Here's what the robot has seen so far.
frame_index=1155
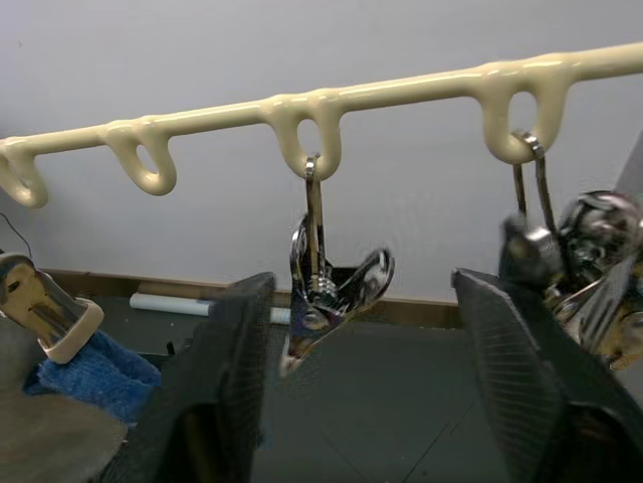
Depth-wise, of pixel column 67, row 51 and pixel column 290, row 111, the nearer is pixel column 290, row 111.
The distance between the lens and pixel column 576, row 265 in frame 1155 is 9.9 centimeters.
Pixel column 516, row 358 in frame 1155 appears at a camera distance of 7.3 centimeters.
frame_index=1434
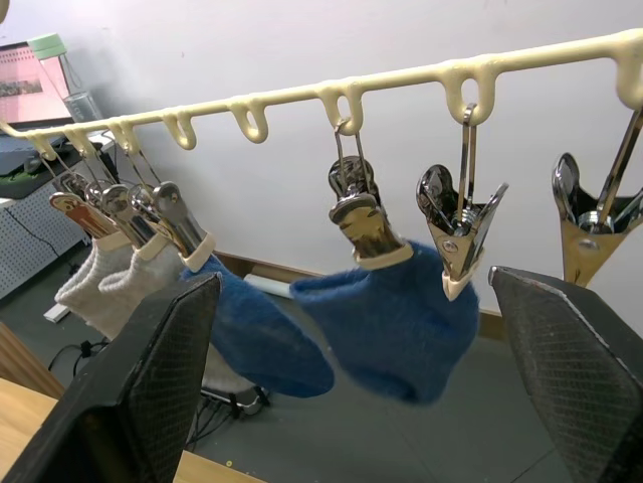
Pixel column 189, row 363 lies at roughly 8.1 centimeters from the camera.
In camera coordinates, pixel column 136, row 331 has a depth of 7.1 centimeters.
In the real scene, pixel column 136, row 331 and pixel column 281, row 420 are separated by 103.3 centimeters, point to point.
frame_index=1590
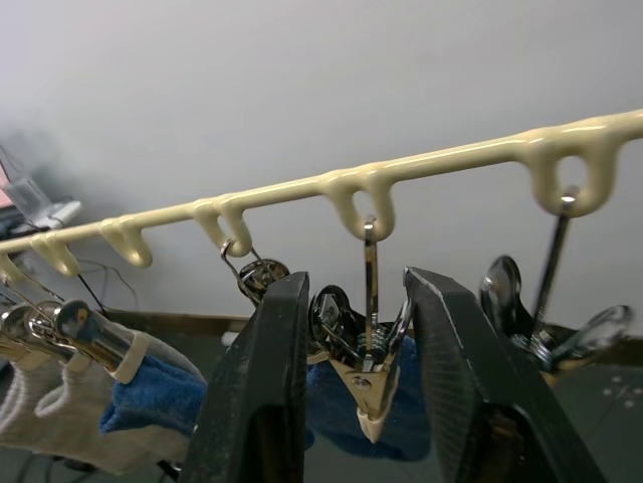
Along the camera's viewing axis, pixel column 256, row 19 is 68.5 centimeters out.
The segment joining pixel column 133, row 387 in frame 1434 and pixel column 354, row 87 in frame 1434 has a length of 11.4 centimeters.
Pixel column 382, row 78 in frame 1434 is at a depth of 13.4 centimeters.
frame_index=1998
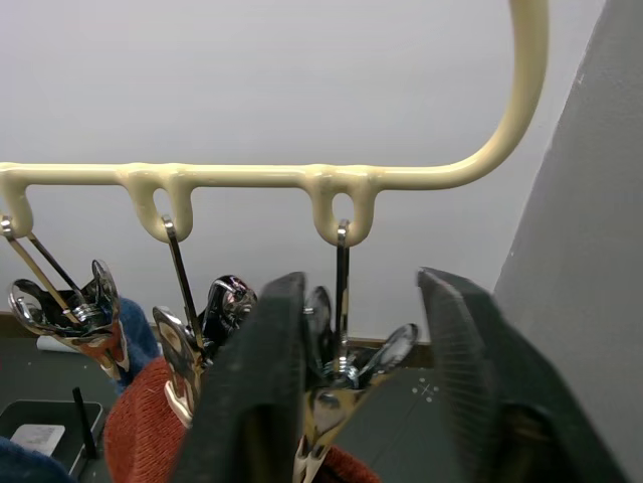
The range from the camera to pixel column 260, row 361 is 6.7 centimeters.
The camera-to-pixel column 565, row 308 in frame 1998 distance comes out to 69.7 centimeters.
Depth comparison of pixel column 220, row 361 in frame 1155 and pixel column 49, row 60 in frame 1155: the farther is pixel column 49, row 60 in frame 1155.
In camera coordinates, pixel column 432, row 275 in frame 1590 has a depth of 9.8 centimeters.
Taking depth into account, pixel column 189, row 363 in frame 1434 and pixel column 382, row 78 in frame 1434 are 10.8 centimeters apart.
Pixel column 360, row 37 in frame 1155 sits 66.2 centimeters from the camera.
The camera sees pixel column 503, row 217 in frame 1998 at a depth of 78.8 centimeters.
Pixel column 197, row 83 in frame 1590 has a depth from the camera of 78.7 centimeters.
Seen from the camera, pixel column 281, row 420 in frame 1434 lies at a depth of 100.1 centimeters.
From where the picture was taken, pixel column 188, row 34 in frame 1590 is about 73.6 centimeters away.
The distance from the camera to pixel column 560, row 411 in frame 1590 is 6.1 centimeters.
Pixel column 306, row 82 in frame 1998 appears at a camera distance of 67.9 centimeters.
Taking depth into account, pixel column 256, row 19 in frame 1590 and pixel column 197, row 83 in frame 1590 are 18.4 centimeters apart.
